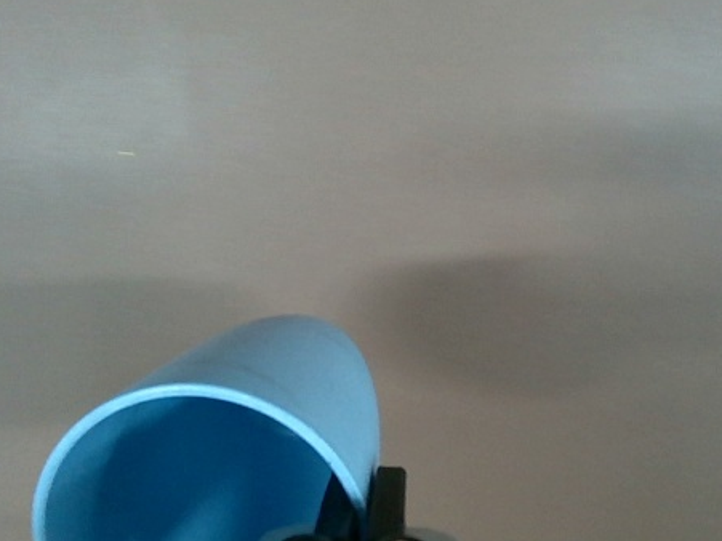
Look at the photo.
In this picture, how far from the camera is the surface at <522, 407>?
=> 34.8 cm
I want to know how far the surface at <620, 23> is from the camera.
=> 30.3 cm
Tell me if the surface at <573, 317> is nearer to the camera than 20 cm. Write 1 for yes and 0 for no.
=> 0
